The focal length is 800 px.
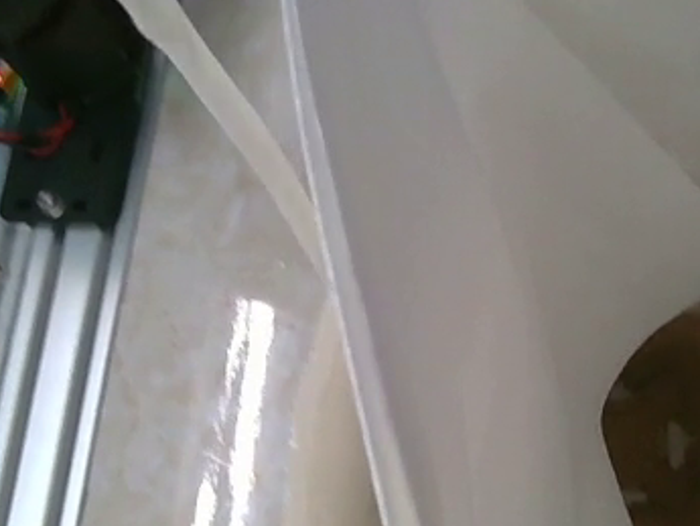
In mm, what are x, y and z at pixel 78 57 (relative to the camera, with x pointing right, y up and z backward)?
(-138, 104, -438)

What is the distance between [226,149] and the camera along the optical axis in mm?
463

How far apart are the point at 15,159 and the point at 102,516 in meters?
0.21

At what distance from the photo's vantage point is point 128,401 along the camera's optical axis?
42.3 cm

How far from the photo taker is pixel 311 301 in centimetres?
42.0

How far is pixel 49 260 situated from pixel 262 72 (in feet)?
0.52

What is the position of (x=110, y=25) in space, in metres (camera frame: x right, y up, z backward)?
(-0.123, 0.122, -0.443)

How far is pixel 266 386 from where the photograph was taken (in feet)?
1.34

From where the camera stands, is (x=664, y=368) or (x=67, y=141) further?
(x=67, y=141)

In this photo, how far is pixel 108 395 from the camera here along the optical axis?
1.401 ft

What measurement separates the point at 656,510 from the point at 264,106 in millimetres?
299

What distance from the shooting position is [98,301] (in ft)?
1.48

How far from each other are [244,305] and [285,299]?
0.02 meters

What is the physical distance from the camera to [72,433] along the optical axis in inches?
16.77

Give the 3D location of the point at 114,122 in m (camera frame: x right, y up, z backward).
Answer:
(-0.131, 0.077, -0.474)

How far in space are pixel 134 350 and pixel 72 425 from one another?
2.01 inches

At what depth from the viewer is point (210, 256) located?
0.44m

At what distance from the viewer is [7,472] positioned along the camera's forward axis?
0.43 metres

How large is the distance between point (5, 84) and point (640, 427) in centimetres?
41.3
